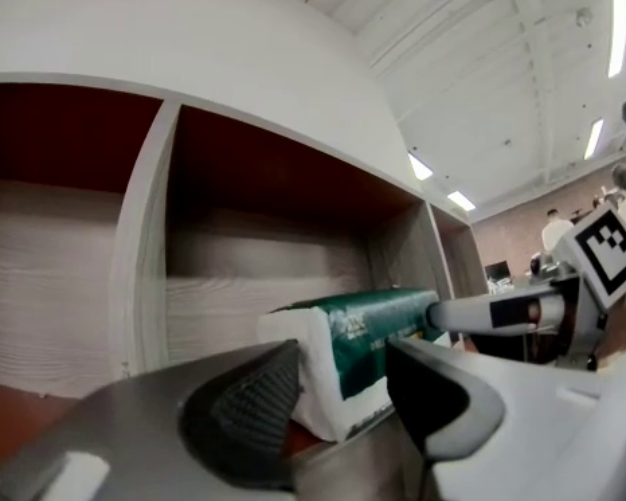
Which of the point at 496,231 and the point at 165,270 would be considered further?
the point at 496,231

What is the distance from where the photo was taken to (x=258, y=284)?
237 mm

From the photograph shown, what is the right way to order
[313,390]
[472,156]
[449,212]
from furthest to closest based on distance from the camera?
1. [472,156]
2. [449,212]
3. [313,390]

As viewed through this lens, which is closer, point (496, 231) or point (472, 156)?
point (472, 156)

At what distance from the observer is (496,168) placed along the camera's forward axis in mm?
2441

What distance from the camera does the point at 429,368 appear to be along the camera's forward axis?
5.9 centimetres

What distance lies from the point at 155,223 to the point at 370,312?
14.6 cm

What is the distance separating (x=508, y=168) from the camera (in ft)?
7.868

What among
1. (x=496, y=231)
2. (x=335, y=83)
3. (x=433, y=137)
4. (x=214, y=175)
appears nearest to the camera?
(x=214, y=175)

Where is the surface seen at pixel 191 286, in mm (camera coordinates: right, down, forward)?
(-125, 38, 196)

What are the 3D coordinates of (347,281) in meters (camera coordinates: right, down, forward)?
(0.053, 0.049, 0.311)

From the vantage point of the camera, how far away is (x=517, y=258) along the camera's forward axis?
123.33 inches

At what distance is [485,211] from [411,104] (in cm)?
356.9

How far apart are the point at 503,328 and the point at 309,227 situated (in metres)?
0.260

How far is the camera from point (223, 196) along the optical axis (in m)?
0.214

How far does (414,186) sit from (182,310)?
676 mm

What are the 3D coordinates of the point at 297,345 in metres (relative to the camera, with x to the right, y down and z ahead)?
(-0.009, 0.052, 0.107)

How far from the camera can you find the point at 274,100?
1.140 ft

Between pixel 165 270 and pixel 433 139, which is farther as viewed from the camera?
pixel 433 139

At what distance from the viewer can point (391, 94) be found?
59.74 inches

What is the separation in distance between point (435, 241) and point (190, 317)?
0.308 m

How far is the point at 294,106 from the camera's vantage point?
14.75 inches

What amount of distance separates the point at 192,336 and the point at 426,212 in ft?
1.064
